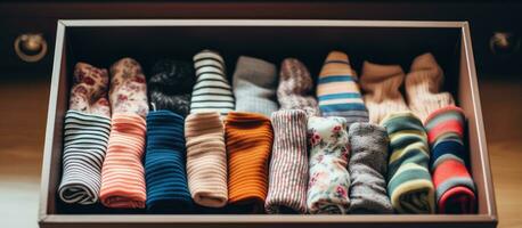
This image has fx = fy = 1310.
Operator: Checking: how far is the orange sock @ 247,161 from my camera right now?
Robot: 1.57 m.
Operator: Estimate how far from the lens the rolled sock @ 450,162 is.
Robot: 1.56 m.
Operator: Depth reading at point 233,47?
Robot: 1.71 m.
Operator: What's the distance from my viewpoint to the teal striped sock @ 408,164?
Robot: 1.56 m.
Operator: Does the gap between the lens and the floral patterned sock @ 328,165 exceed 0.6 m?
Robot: Yes.
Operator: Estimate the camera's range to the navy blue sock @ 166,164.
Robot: 1.55 m.
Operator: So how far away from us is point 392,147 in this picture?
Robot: 1.59 m.
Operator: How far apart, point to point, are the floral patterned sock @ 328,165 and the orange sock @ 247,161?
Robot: 0.10 m.
